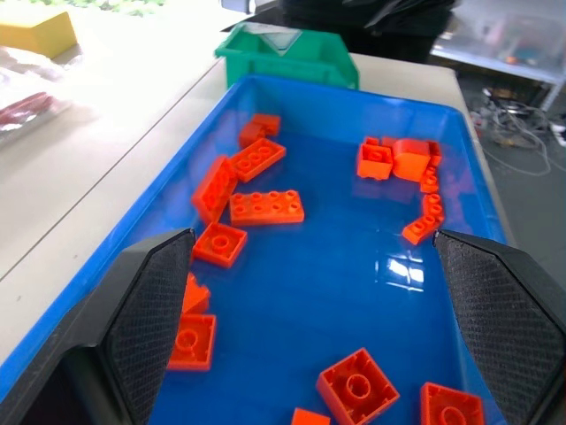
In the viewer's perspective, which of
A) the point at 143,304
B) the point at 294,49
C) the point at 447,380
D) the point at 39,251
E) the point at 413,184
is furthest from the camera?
the point at 294,49

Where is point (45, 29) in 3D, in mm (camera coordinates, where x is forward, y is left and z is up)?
(502, 345, 267)

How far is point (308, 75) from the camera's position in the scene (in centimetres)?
38.1

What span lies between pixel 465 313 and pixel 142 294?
0.073 meters

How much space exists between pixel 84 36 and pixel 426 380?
696 millimetres

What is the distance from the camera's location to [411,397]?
0.193m

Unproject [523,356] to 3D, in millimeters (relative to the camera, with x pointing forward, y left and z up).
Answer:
(65, -45, -27)

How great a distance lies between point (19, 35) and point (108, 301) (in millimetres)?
601

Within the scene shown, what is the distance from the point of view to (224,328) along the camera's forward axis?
0.214 meters

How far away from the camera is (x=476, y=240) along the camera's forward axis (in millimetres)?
87

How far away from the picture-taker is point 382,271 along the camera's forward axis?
0.260 m

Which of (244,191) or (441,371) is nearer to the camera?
(441,371)

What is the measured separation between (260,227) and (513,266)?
219 mm

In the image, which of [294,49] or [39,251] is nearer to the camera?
[39,251]

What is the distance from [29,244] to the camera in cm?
26.3

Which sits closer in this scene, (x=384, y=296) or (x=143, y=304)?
(x=143, y=304)

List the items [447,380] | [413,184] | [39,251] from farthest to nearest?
[413,184], [39,251], [447,380]

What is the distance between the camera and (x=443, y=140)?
1.136 ft

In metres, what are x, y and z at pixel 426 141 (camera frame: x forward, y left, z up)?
(0.356, -0.146, 0.074)

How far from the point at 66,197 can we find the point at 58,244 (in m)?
0.057

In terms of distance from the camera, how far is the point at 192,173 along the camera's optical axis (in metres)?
0.262

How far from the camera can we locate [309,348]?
21.2 centimetres

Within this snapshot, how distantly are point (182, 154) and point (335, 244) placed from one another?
0.133 metres
